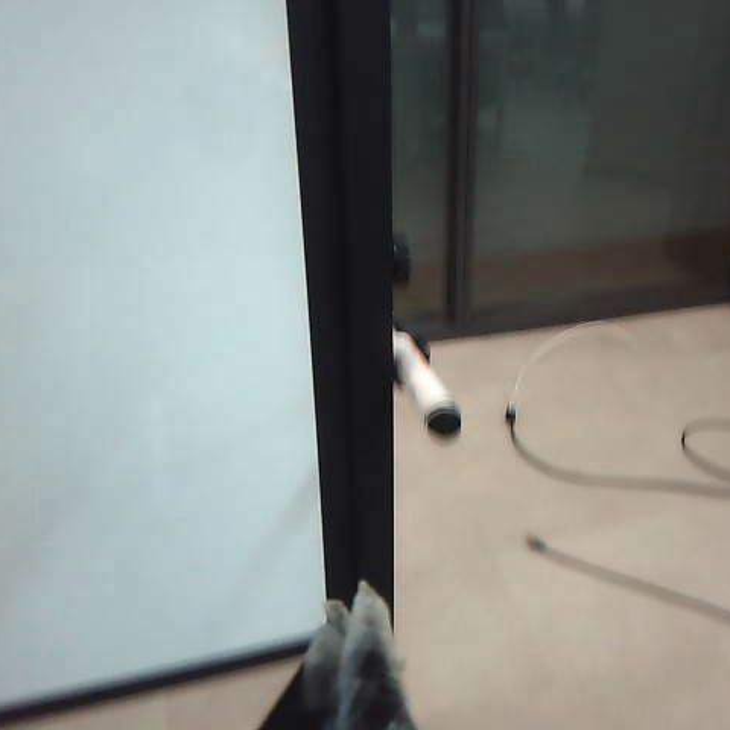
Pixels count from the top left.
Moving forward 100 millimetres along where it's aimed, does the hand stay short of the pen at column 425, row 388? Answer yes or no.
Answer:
yes
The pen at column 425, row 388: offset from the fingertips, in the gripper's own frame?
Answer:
right 9 millimetres; down 82 millimetres; forward 184 millimetres
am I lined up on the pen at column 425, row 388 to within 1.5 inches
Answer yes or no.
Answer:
no
